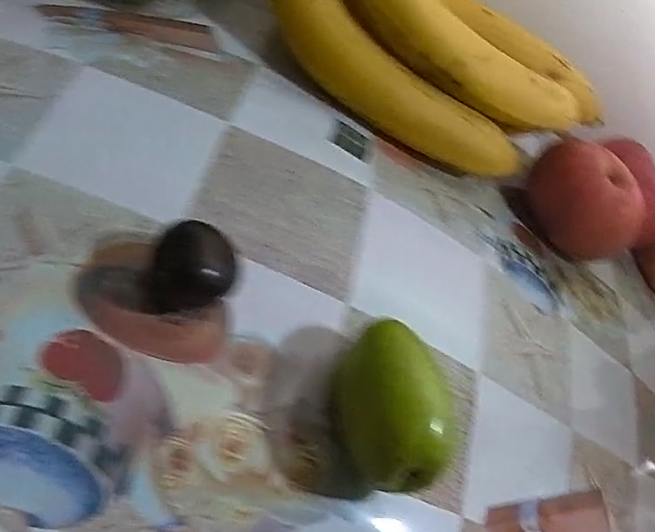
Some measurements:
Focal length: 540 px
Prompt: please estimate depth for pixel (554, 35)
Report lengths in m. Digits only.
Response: 0.347

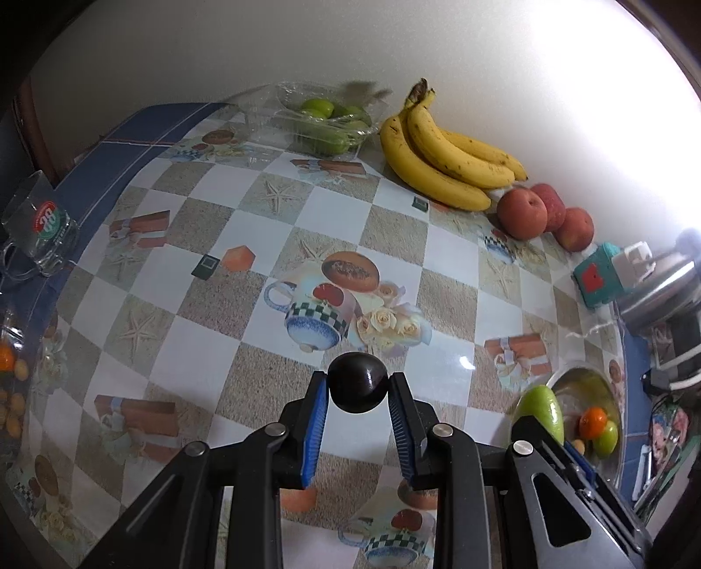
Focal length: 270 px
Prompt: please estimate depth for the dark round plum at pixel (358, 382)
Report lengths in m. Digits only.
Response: 0.112

